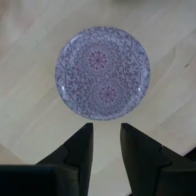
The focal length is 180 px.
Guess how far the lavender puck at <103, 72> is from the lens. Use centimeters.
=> 11.8
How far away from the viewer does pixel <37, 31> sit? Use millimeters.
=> 145
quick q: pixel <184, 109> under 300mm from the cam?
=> Yes
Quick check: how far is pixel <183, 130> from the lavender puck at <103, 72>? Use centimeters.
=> 11.6
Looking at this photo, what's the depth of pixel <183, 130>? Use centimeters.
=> 18.2
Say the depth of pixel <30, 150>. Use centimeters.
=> 17.8
